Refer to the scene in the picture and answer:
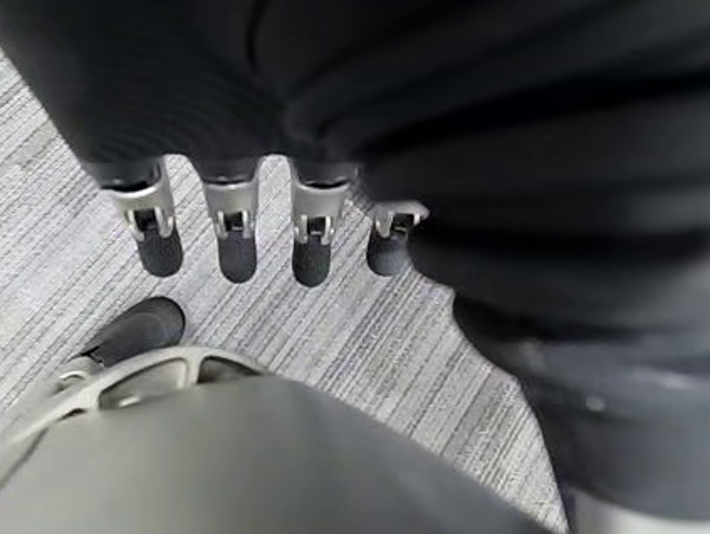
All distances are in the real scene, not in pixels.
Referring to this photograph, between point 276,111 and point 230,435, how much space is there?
0.234ft

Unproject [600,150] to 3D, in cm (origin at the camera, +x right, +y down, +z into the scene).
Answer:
(2.5, -1.2, 5.8)

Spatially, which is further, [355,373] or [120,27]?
[355,373]

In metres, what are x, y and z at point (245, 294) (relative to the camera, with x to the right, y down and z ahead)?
(-0.126, 0.032, 0.595)

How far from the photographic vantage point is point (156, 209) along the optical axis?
0.532 feet

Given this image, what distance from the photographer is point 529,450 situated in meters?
0.701

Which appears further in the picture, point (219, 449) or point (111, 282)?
point (111, 282)

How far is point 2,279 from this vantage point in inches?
20.34

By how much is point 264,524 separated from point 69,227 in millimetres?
548

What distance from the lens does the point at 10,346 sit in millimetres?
519

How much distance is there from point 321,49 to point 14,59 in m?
0.055

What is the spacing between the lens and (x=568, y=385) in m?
0.073

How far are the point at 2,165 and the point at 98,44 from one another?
55.9 cm

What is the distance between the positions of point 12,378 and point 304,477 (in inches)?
21.73

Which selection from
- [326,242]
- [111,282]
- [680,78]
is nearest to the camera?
[680,78]

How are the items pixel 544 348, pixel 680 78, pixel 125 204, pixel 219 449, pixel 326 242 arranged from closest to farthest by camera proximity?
pixel 680 78 < pixel 544 348 < pixel 219 449 < pixel 125 204 < pixel 326 242

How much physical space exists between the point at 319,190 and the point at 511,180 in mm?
95

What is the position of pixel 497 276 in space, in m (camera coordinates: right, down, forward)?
(0.019, 0.001, 0.075)

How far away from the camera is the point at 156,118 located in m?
0.091

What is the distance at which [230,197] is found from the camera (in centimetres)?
17.1

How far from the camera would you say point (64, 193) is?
0.538m

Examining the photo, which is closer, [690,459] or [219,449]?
[690,459]

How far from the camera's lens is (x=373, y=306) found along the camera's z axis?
643mm
